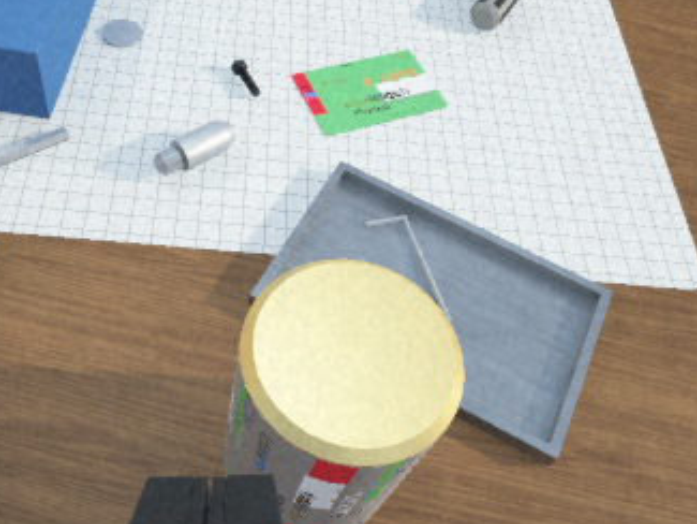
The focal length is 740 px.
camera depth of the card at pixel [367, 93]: 46.3 cm
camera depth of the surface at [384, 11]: 51.1 cm
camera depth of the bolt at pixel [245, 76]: 44.2 cm
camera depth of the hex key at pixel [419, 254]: 39.5 cm
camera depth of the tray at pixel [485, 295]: 39.3 cm
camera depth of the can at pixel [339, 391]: 22.9 cm
